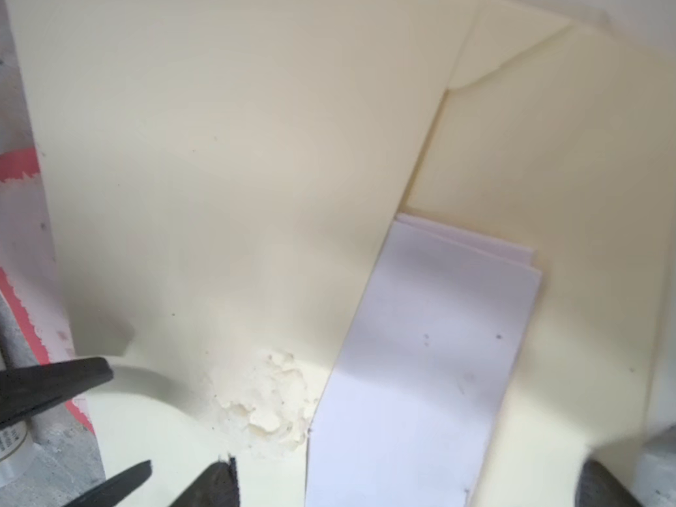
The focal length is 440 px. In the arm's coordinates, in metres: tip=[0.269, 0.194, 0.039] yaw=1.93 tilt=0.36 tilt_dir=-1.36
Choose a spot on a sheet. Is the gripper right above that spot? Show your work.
Sheet: at (420, 377)
Going straight down, the gripper lands at: (421, 411)
Offset right in the picture ≈ 0.000 m
Offset up in the picture ≈ 0.011 m
Picture right, in the arm's axes = (cos(yaw), sin(yaw)) = (cos(1.93), sin(1.93)) = (-0.352, 0.936)
Picture up, in the arm's axes = (-sin(yaw), cos(yaw)) = (-0.936, -0.352)
Move = offset right × picture right + offset up × picture up = 0.000 × (-0.352, 0.936) + 0.011 × (-0.936, -0.352) = (-0.010, -0.004) m
Target = tip + move = (0.269, 0.194) + (-0.010, -0.004) = (0.259, 0.190) m
Distance to move = √((-0.010)² + (-0.004)²) = 0.011 m
Lined up (within 0.02 m)? 0.011 < 0.02, so yes
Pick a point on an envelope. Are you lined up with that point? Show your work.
Envelope: at (268, 86)
Going straight down, the gripper lands at: (421, 411)
Offset right in the picture ≈ -0.034 m
Offset up in the picture ≈ 0.075 m
Picture right, in the arm's axes = (cos(yaw), sin(yaw)) = (cos(1.93), sin(1.93)) = (-0.352, 0.936)
Picture up, in the arm's axes = (-sin(yaw), cos(yaw)) = (-0.936, -0.352)
Move = offset right × picture right + offset up × picture up = -0.034 × (-0.352, 0.936) + 0.075 × (-0.936, -0.352) = (-0.058, -0.058) m
Target = tip + move = (0.269, 0.194) + (-0.058, -0.058) = (0.211, 0.136) m
Distance to move = √((-0.058)² + (-0.058)²) = 0.082 m
Lined up (within 0.02 m)? 0.082 ≥ 0.02, so no
